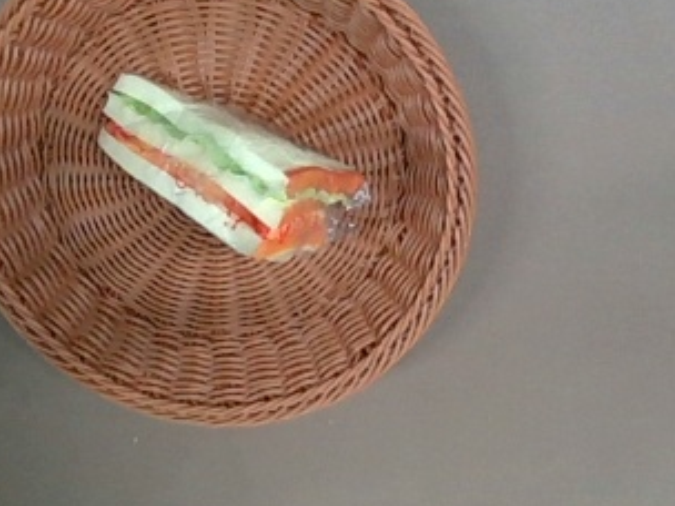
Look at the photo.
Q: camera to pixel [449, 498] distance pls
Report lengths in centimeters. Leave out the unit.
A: 59.1
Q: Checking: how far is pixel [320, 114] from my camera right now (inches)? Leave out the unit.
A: 20.0
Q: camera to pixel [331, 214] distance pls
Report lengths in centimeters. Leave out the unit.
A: 49.4
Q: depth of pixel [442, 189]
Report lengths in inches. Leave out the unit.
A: 19.0
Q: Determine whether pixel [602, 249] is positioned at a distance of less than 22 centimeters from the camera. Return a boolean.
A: False
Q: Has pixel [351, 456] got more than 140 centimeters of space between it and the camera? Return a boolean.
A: False
